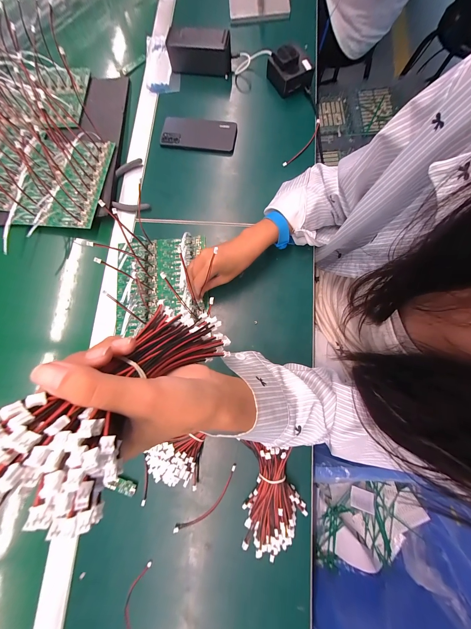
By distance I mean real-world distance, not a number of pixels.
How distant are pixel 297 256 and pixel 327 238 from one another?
57 millimetres

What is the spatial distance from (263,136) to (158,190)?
0.815 feet

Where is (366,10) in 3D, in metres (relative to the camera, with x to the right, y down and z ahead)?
(0.402, -0.934, 0.684)

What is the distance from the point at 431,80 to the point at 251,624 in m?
1.758

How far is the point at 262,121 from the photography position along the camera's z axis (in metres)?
0.471

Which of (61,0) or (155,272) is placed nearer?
(155,272)

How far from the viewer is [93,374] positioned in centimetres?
11.5

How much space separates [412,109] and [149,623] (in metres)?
0.696

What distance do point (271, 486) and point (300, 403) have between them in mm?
154

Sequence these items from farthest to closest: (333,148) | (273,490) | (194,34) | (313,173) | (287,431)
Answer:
(333,148) > (194,34) > (313,173) > (273,490) > (287,431)

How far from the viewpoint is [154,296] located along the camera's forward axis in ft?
1.321

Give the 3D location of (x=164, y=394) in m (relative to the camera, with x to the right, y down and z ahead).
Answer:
(-0.041, 0.047, 0.130)

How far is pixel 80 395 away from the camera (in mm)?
108

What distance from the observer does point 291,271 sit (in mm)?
409

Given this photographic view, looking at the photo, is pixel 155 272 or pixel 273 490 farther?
pixel 155 272

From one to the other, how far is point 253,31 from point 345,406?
82.7 cm

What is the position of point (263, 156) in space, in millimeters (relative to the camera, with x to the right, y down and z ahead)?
(58, -329, 465)

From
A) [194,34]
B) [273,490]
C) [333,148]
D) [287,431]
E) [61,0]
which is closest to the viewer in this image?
[287,431]

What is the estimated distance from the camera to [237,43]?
1.781 feet

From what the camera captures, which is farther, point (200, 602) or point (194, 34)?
point (194, 34)

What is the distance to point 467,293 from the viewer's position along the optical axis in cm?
17.7

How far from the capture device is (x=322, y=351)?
0.467 metres

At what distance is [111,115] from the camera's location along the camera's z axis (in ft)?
1.547
